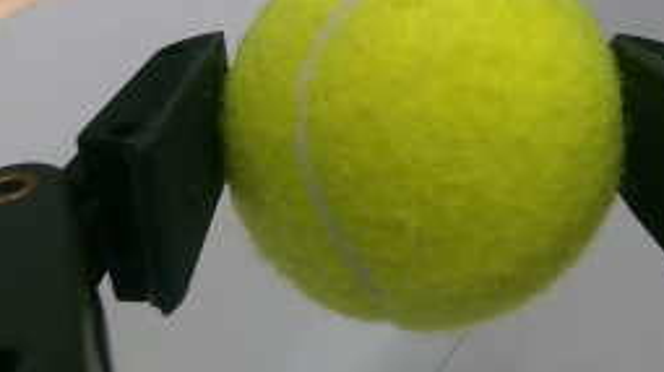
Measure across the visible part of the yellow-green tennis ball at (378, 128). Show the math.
Physical size ~ 6.6 cm
Edges: (225, 128), (621, 128)
Apparent size = 621 - 225 = 396 px
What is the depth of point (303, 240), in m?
0.090
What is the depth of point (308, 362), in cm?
22.2
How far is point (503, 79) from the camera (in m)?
0.082
